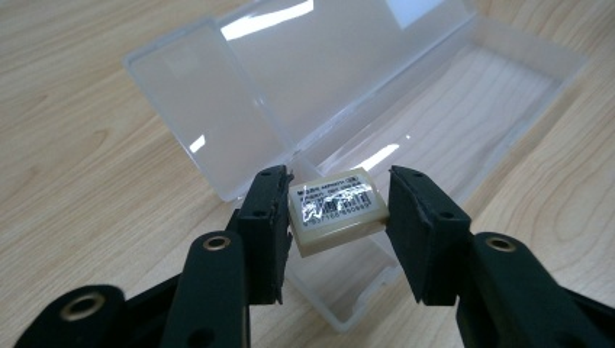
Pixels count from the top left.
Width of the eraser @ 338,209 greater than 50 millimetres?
no
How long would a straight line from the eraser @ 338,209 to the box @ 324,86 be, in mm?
91
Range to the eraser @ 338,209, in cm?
9.5
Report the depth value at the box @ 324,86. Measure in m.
0.165
